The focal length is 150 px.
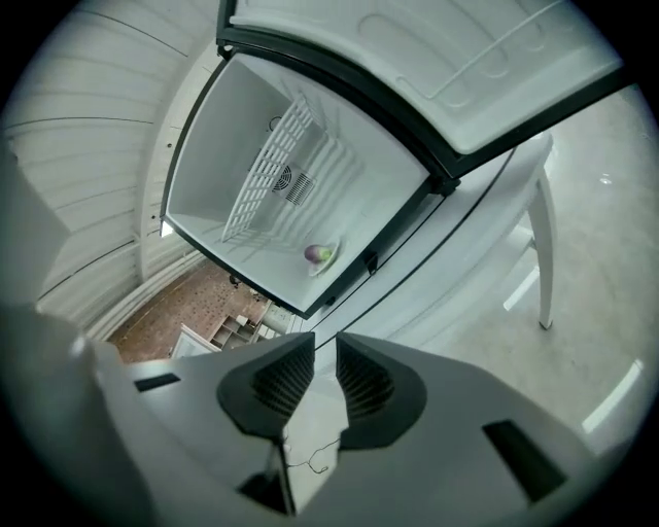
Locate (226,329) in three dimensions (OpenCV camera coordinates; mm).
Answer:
(-1821, 1242, 2333)

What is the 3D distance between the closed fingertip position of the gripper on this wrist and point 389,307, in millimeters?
151

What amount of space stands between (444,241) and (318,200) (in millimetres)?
355

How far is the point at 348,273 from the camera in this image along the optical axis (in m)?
0.305

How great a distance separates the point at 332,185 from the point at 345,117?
0.698ft

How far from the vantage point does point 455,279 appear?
0.162 m

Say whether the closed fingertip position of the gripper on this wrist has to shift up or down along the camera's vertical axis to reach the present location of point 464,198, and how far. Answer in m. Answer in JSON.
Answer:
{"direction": "up", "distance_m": 0.150}

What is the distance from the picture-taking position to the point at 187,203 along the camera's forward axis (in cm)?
30.1

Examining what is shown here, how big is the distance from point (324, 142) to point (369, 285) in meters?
0.391

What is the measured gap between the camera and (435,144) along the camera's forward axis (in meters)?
0.143

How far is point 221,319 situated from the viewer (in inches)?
95.74

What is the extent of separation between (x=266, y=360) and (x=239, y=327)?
3112 millimetres

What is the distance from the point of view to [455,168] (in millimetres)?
154

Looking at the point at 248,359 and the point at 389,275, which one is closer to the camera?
the point at 248,359

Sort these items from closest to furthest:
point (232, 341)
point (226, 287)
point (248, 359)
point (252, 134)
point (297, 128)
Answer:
point (248, 359)
point (297, 128)
point (252, 134)
point (232, 341)
point (226, 287)

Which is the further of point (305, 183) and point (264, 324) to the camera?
point (264, 324)

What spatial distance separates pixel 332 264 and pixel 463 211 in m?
0.269

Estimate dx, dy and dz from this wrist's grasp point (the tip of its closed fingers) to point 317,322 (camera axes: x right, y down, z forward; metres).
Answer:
(-0.022, 0.109, 0.279)

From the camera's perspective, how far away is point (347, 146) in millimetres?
354

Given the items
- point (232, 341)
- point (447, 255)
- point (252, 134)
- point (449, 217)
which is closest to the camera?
point (447, 255)

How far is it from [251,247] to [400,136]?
405 mm

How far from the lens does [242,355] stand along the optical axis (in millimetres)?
65

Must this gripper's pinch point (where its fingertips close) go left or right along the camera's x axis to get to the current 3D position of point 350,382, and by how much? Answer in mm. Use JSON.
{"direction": "right", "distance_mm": 21}

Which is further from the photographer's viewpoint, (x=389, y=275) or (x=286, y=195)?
(x=286, y=195)

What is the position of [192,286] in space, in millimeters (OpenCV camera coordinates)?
(-2724, 532, 2493)

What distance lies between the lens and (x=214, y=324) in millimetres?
2303

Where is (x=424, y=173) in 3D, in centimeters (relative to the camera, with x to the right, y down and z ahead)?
(15.9, -14.4, 21.4)
